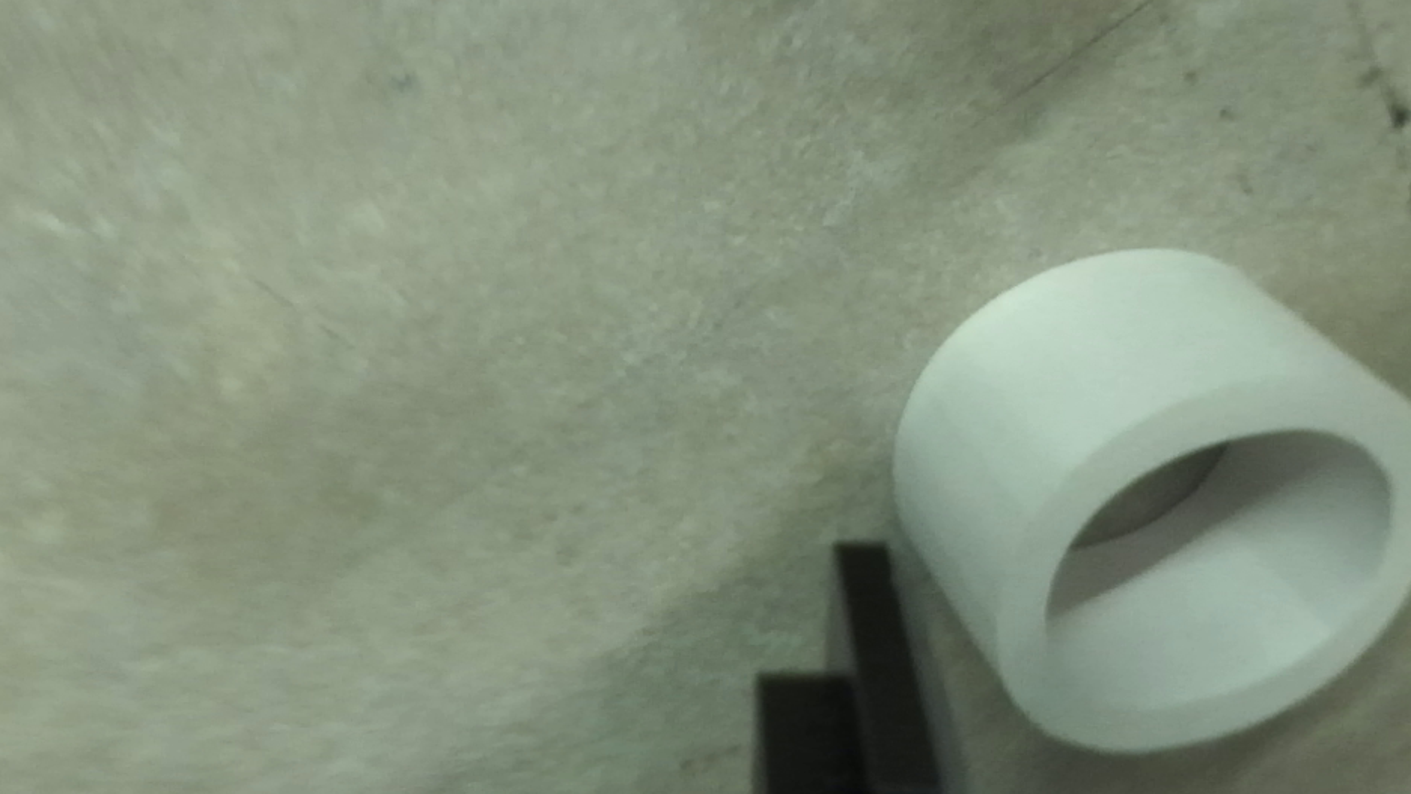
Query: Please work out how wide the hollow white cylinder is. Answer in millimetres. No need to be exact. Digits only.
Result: 62
